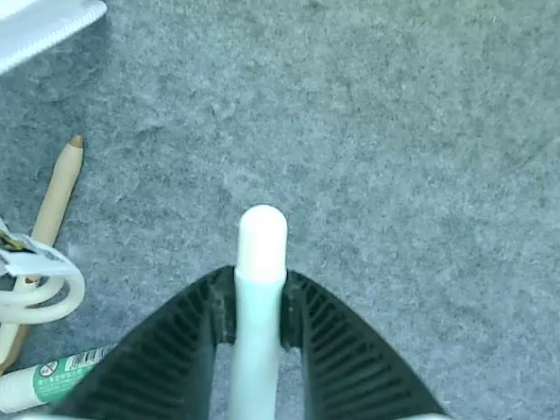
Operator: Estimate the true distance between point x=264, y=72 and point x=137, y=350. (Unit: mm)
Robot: The distance from point x=264, y=72 to point x=137, y=350 is 164 millimetres.
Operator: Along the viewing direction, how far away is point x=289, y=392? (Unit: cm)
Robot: Measured from the camera, point x=289, y=392 is 26.5 centimetres away.
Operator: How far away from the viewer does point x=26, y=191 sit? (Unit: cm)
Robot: Relative to the camera, point x=26, y=191 sits at a depth of 24.2 centimetres.
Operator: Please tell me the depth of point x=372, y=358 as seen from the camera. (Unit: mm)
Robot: Measured from the camera, point x=372, y=358 is 96 millimetres away.
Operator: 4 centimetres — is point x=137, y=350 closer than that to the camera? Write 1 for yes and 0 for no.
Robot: 0
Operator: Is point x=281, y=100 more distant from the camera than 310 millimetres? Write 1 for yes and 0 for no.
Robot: 0
